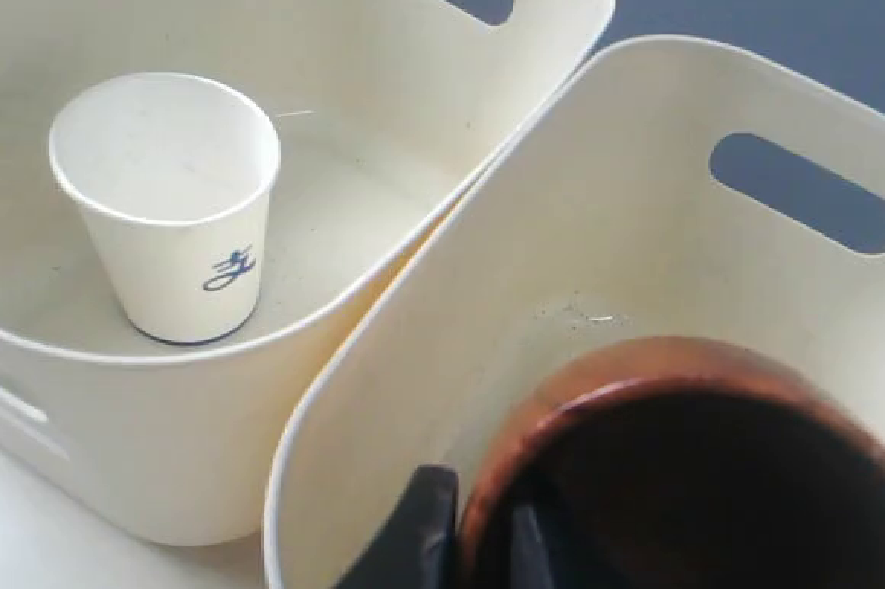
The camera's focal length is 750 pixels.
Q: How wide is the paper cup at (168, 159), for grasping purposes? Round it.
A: ~7 cm
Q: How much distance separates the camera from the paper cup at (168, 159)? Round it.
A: ~27 cm
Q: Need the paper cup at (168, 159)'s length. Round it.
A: ~10 cm
